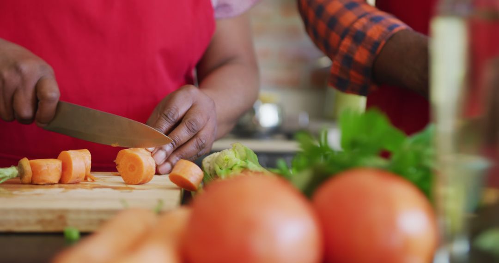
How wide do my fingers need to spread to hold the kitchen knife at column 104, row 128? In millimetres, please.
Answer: about 44 mm
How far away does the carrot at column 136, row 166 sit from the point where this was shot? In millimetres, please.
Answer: about 1033 mm
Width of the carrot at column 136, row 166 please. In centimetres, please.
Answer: about 5.2 cm
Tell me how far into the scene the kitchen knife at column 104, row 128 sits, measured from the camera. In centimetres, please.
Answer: about 110.9 cm
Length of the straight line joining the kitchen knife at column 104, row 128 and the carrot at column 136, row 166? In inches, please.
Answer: about 4.2 in
